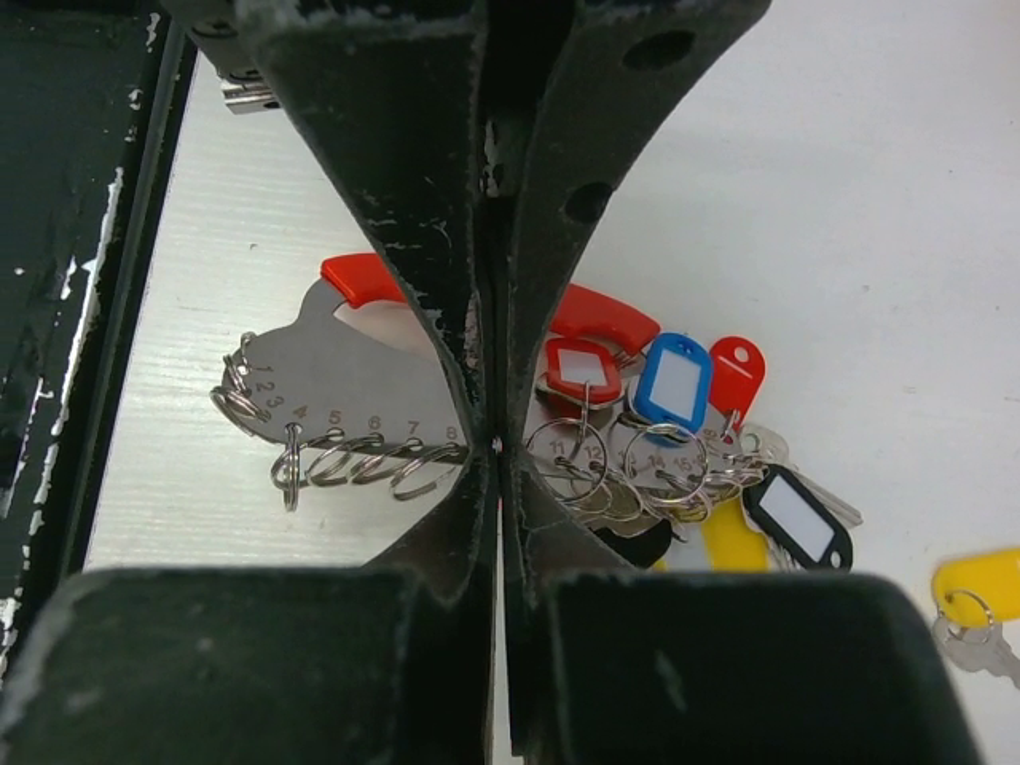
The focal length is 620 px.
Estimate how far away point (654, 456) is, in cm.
17.9
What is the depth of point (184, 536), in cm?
18.9
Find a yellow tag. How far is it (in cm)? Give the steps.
Pixel: (990, 574)
Edge pixels: (973, 556), (986, 625)
Size in the image = √((986 - 973)² + (625 - 556)²) = 70 px
Real size ≈ 2.3 cm
Distance = focal length × real size / size in the image = 620 × 2.3 / 70 = 20.4 cm
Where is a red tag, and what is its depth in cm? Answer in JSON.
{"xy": [738, 362], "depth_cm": 22.5}
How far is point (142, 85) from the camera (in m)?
0.228
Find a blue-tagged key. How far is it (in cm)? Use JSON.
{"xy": [671, 394], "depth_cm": 18.9}
